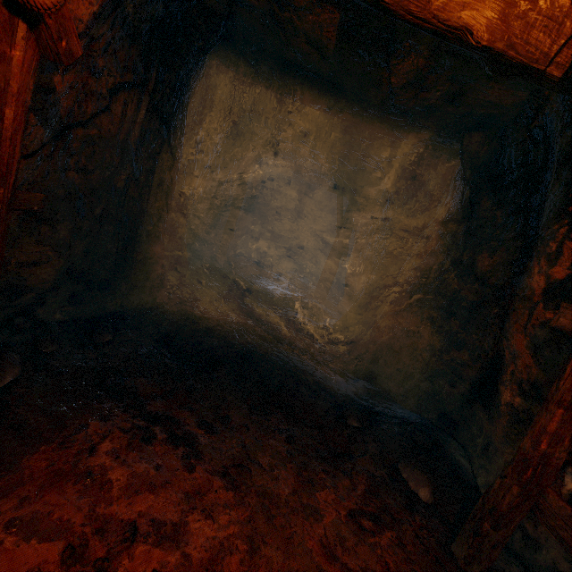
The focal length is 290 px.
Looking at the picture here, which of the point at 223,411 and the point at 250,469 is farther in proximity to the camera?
the point at 223,411

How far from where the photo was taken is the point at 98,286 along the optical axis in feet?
14.2

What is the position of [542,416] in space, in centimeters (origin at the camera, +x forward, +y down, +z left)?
(215, 98, -193)

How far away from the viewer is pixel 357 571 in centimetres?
204

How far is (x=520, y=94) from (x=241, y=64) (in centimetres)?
416

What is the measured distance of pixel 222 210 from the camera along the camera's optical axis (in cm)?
1184

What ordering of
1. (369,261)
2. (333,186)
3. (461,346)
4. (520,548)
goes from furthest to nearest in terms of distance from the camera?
1. (333,186)
2. (369,261)
3. (461,346)
4. (520,548)

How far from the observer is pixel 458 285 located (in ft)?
14.5

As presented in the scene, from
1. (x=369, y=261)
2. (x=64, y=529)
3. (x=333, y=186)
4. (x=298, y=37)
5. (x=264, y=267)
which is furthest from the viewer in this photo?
(x=264, y=267)

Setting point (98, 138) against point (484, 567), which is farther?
point (98, 138)

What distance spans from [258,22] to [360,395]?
5720mm

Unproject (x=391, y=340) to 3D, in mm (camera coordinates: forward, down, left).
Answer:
(5406, 1022, -1985)

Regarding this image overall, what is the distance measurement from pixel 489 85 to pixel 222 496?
17.0 feet

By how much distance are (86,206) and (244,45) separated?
3401 mm

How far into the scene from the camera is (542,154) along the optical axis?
11.3 feet

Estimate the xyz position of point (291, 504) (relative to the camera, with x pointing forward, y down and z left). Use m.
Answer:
(2.41, 1.84, -0.05)

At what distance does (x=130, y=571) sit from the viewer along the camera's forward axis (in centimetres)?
162

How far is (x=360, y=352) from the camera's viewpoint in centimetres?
577

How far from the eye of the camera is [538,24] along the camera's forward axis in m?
1.69

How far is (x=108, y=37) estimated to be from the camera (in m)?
2.87

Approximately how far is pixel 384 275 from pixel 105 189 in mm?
5688

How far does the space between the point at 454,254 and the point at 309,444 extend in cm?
367

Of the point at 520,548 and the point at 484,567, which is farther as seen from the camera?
the point at 520,548
